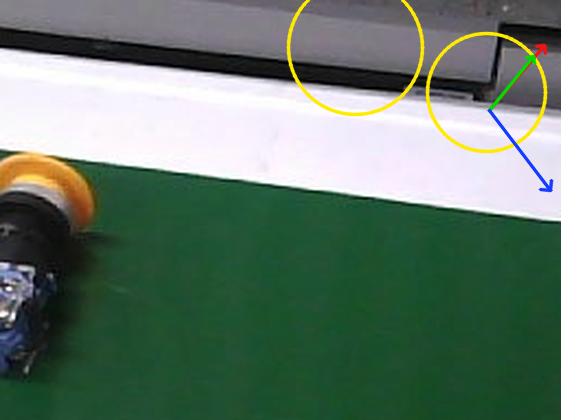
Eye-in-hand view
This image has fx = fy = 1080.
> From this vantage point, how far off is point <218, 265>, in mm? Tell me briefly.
I'd estimate 393 mm.
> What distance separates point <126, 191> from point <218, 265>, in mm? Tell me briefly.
About 58 mm.
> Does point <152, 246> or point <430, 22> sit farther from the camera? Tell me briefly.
Point <430, 22> is deeper.
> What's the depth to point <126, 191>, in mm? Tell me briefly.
426 mm or so.
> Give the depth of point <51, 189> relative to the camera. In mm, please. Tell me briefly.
It's roughly 384 mm from the lens.
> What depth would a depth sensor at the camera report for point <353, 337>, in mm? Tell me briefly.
It's 364 mm away.
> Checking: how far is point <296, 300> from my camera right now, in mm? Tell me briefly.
Point <296, 300> sits about 379 mm away.
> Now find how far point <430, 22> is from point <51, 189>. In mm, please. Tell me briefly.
About 268 mm, straight-line.
